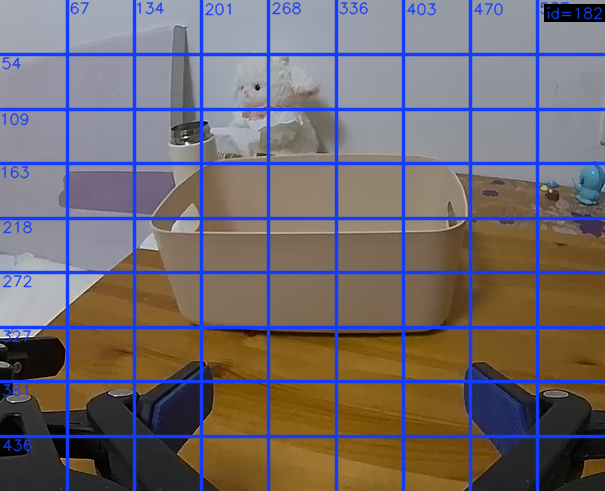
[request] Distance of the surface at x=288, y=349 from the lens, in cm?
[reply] 43.8
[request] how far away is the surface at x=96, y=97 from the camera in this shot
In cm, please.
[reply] 93.4
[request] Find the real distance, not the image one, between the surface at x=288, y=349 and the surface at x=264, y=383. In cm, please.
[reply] 4.9
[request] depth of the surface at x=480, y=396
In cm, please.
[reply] 11.4
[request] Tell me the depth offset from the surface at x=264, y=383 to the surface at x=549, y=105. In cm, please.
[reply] 29.2
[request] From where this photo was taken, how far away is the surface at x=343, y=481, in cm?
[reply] 30.2
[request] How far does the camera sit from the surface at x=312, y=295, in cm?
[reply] 41.4
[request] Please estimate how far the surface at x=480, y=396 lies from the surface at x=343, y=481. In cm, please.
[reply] 22.7
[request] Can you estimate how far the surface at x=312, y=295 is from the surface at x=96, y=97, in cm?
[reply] 79.1
